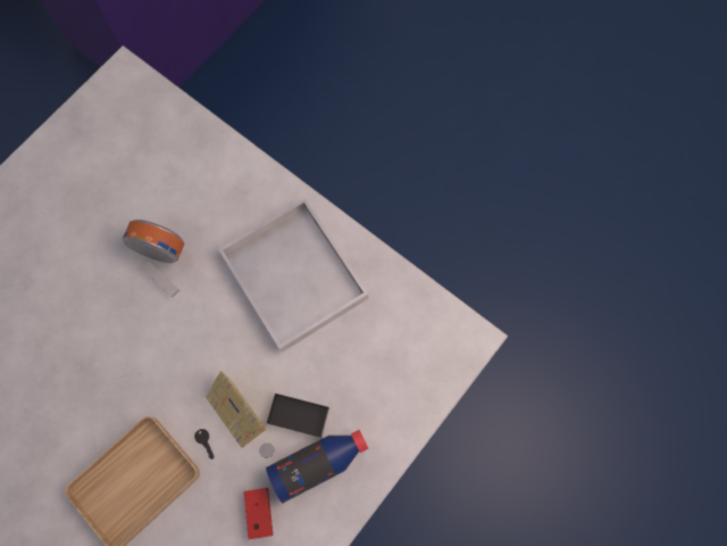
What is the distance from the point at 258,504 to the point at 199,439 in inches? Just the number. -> 5
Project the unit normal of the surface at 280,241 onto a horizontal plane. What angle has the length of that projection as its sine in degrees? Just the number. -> 0
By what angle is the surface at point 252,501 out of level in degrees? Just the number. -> 3
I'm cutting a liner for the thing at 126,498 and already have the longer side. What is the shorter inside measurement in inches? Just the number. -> 4
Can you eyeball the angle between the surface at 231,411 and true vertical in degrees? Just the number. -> 32
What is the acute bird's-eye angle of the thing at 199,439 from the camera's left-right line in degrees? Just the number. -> 62
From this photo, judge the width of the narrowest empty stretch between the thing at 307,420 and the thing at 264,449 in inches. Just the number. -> 1
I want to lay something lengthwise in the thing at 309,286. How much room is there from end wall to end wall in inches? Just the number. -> 7
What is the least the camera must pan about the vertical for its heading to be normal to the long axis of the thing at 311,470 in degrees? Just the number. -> 27
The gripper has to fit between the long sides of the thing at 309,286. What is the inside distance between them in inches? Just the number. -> 6
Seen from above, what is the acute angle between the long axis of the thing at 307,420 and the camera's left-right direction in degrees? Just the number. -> 14
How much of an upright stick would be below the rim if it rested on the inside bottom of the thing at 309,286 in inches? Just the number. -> 1
